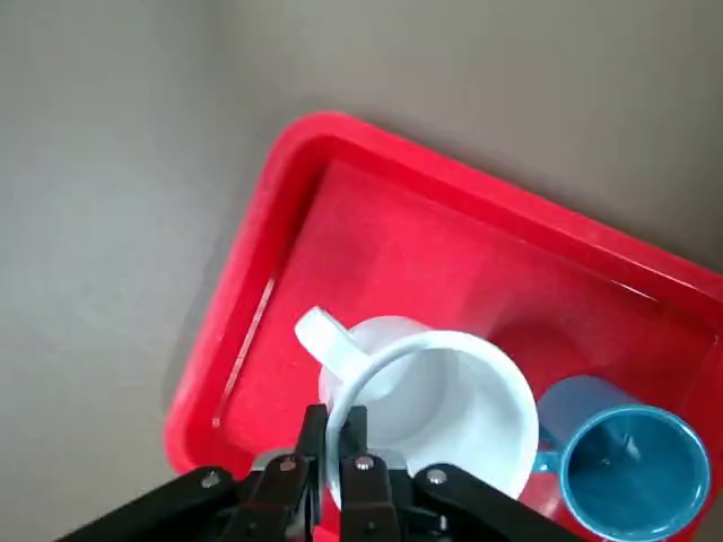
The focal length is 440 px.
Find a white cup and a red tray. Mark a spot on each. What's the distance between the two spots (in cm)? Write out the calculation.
White cup: at (445, 398), depth ≈ 19.4 cm
Red tray: at (365, 225), depth ≈ 29.0 cm
Gap in the image plane ≈ 9.4 cm
Depth gap = 29.0 - 19.4 = 9.6 cm
Distance = √(gap in the image plane² + depth gap²) = √(9.4² + 9.6²) = 13.4 cm
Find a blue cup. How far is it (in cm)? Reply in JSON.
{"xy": [630, 465], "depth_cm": 27.5}
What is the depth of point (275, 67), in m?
0.284
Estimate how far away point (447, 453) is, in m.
0.180
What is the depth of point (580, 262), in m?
0.279
